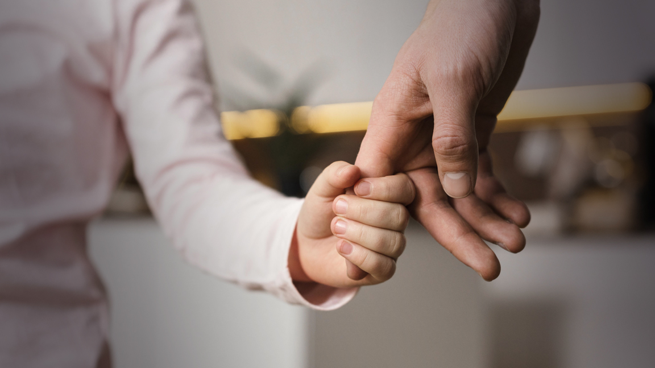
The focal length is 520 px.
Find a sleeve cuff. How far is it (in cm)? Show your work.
Position in the image: (302, 289)
Endpoints: (281, 211), (322, 310)
Size in the image = √((322 - 281)² + (310 - 211)²) = 107 px
Real size ≈ 7.0 cm
Depth = focal length × real size / size in the image = 520 × 7.0 / 107 = 34.0 cm
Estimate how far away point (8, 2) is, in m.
0.377
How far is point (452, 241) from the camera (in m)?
0.267
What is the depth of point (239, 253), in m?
0.381
